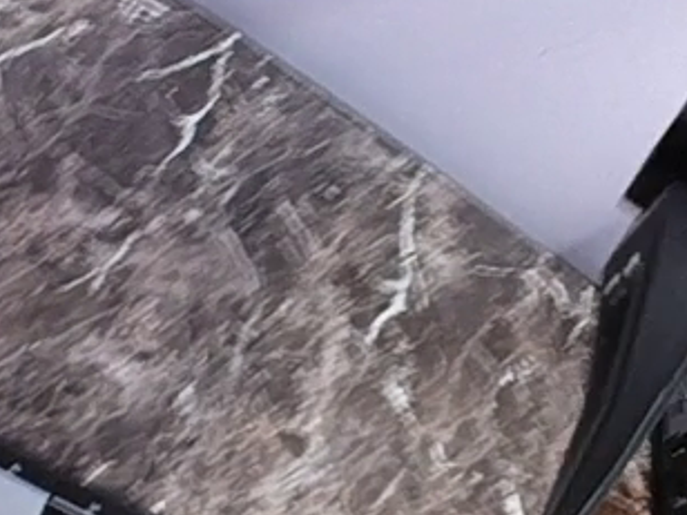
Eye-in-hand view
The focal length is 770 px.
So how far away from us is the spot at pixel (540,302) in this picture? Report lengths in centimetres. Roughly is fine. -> 55 centimetres.
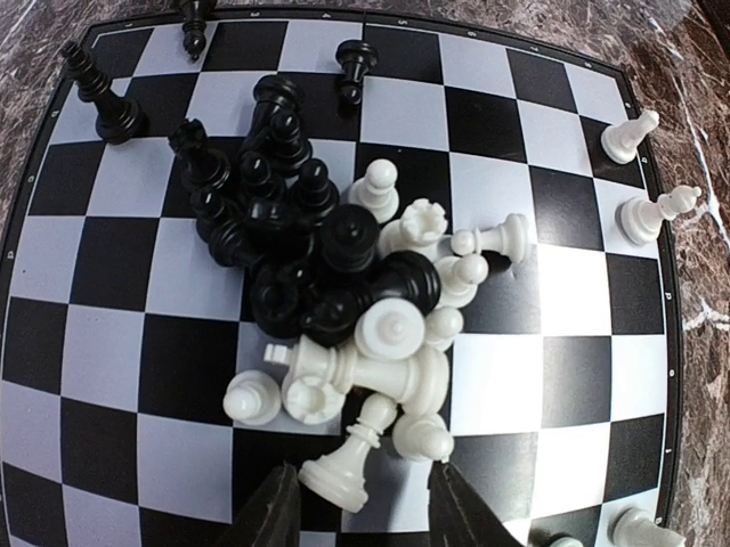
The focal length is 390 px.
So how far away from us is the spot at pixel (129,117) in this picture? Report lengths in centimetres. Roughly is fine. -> 12 centimetres.
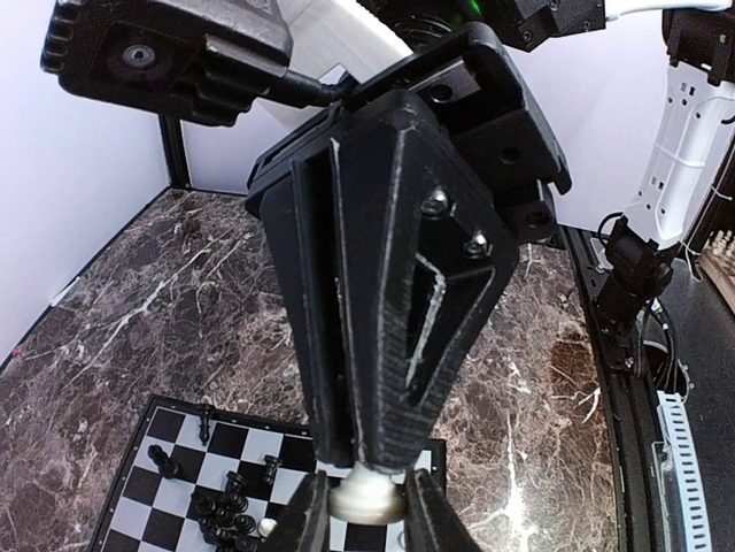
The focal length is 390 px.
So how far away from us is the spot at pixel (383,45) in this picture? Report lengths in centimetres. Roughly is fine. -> 10 centimetres.
